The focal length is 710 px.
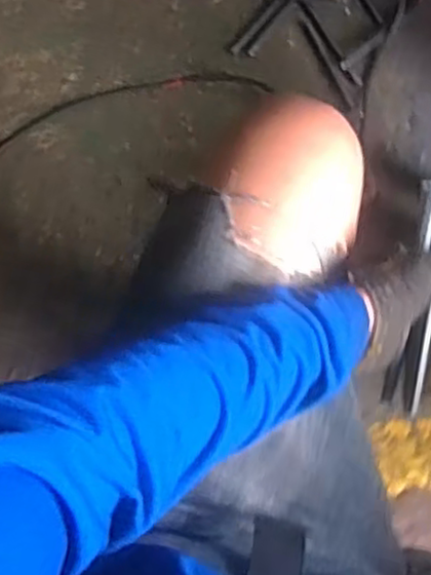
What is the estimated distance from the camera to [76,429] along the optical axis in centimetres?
35.3

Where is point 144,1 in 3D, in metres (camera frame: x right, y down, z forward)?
(-0.122, -0.486, 1.155)

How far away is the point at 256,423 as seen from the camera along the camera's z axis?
45.9 cm

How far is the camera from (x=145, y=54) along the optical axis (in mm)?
1144

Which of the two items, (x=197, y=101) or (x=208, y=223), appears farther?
(x=197, y=101)

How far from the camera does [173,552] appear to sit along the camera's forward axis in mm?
408

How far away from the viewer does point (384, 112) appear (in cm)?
109.9

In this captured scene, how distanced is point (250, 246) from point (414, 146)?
66.7cm

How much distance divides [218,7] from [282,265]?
777 mm

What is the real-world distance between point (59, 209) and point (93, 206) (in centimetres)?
5.5

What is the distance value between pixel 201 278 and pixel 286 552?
0.593 feet

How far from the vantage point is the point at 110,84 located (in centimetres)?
113.4

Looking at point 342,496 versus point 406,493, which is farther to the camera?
point 406,493

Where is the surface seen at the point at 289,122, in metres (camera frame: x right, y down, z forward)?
(0.058, -0.128, 0.538)

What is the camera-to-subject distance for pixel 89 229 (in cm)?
106.8

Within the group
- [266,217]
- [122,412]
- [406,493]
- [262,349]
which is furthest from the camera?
[406,493]

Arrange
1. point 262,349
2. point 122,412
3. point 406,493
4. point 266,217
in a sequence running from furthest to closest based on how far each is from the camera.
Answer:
point 406,493, point 266,217, point 262,349, point 122,412

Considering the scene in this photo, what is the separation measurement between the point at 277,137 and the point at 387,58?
2.216 feet

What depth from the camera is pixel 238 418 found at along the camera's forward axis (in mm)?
436

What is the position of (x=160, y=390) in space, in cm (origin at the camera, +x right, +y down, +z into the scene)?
(-3.0, 5.5, 39.4)

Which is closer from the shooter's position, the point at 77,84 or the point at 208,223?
the point at 208,223

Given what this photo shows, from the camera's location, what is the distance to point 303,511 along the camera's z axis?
0.513m

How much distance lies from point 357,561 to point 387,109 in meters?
0.775
